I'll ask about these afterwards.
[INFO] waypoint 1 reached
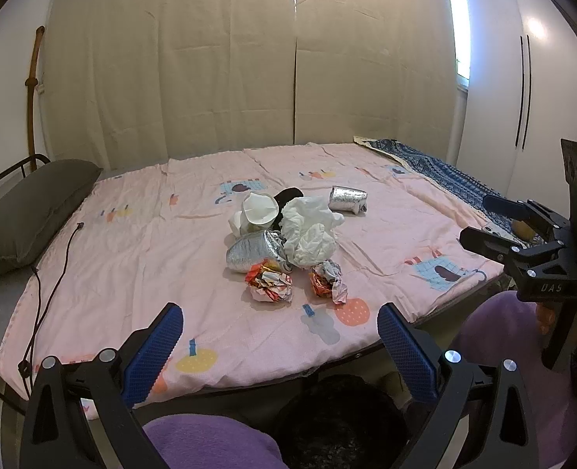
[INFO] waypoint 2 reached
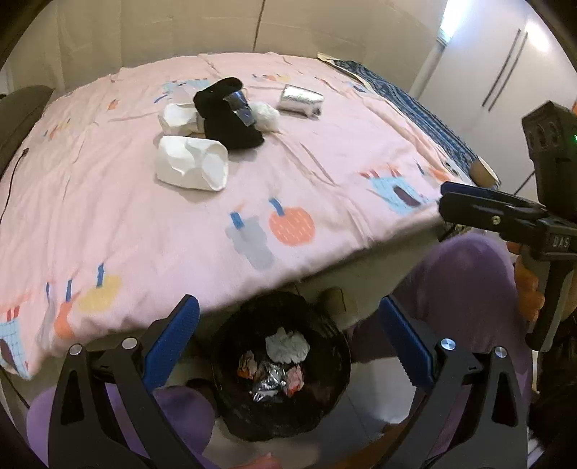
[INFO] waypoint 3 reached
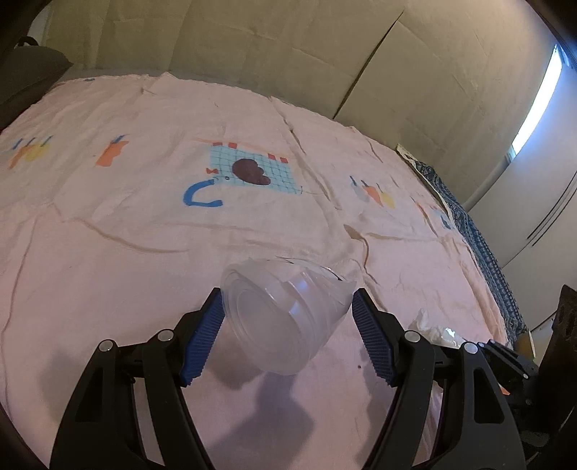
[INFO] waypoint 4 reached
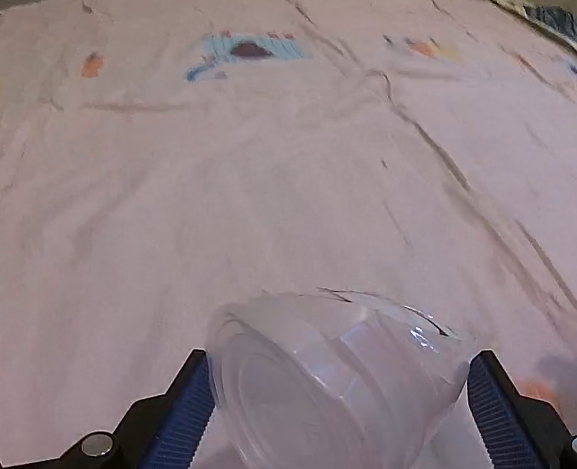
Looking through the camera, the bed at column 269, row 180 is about 295mm away.
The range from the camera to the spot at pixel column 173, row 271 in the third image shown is 142mm.
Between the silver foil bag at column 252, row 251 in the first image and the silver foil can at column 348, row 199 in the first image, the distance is 259mm.
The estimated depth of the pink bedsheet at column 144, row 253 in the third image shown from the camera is 139mm.
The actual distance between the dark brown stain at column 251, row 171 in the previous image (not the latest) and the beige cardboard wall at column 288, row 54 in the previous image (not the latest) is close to 519mm.
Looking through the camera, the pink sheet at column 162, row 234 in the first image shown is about 423mm away.
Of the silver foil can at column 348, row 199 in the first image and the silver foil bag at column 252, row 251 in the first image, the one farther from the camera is the silver foil can.
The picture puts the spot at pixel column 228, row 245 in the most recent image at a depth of 250mm.
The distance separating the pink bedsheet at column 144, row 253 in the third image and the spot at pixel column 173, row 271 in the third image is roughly 27mm.
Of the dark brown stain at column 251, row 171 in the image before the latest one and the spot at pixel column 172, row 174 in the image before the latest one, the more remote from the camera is the dark brown stain at column 251, row 171 in the image before the latest one.
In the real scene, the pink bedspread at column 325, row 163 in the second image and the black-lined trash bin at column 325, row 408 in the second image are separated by 391mm, point to point.
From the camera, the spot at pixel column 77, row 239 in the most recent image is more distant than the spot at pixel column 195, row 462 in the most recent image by 87mm.
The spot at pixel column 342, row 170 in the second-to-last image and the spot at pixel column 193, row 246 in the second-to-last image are 308mm apart.
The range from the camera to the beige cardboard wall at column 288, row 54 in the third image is 498mm.
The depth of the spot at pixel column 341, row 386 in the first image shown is 363mm.
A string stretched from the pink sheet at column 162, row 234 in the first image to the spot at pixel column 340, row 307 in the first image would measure 352mm.
